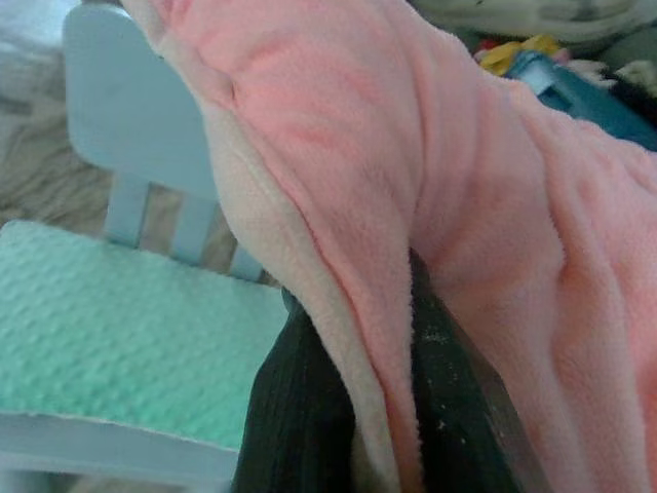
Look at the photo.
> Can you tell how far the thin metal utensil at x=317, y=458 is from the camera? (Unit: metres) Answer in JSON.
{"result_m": null}
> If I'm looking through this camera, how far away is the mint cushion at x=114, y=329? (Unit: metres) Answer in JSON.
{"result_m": 0.503}
